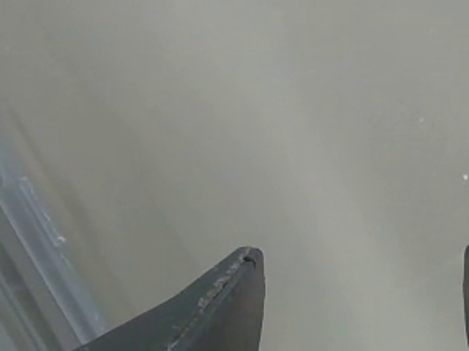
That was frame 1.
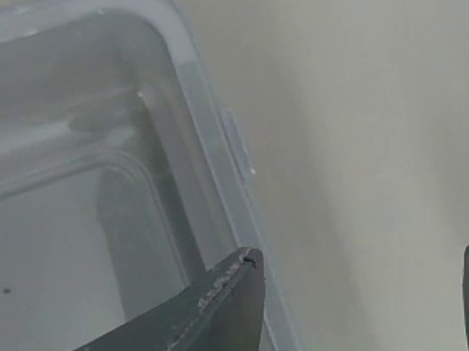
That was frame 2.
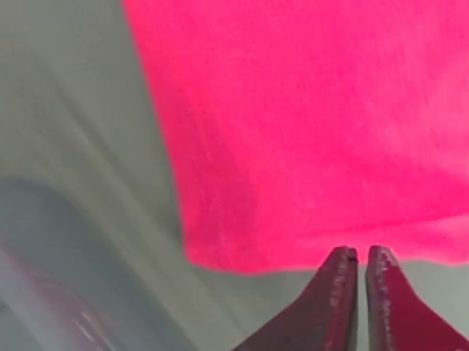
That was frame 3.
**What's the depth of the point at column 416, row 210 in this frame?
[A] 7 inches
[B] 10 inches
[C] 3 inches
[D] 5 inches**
B

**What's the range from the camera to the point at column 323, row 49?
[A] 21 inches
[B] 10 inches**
B

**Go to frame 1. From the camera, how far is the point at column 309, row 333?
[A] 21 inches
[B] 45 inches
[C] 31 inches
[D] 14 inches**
D

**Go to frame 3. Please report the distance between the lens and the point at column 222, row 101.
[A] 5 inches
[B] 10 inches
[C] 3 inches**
B

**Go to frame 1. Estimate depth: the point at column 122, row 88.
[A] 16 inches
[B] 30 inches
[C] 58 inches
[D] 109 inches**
A

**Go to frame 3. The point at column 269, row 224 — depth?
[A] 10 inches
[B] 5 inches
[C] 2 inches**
A

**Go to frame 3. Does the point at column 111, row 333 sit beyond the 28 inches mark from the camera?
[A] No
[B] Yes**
A

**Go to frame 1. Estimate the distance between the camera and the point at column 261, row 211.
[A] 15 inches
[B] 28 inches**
A

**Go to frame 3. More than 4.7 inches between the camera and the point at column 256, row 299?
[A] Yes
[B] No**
A

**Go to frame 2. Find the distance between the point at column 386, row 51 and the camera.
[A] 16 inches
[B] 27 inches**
A

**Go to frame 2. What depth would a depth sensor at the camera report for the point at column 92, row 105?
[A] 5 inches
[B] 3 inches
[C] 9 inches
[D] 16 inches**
D

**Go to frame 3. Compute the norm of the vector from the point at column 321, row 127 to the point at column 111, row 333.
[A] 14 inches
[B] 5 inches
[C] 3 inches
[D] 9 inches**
B

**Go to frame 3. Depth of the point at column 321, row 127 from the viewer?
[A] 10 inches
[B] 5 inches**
A

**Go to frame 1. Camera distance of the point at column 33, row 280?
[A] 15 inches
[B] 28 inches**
A

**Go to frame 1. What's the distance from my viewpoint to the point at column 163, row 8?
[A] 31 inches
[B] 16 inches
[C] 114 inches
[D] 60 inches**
B

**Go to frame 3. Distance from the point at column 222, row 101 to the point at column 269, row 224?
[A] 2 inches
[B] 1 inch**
A

